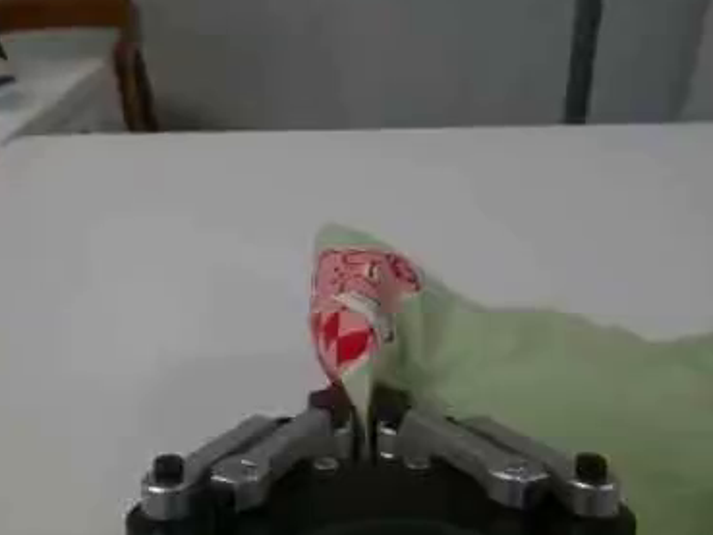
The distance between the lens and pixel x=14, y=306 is 36.7 centimeters.
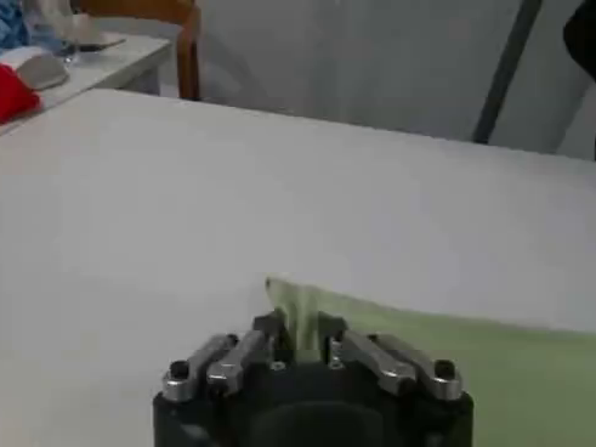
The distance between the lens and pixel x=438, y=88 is 162.6 centimeters.
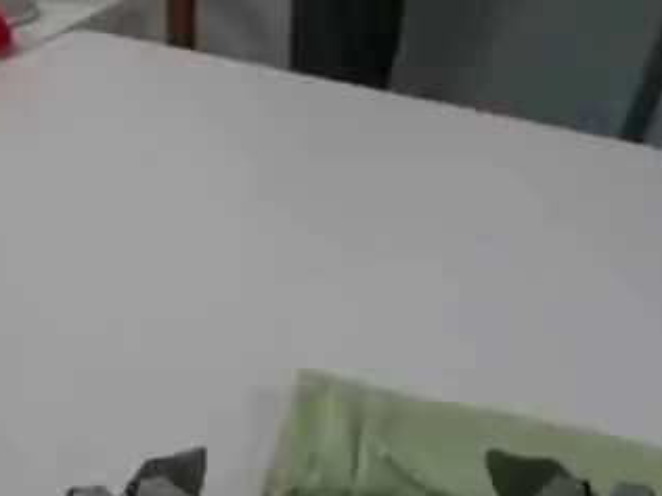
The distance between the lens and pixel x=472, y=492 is 26.4 centimeters.
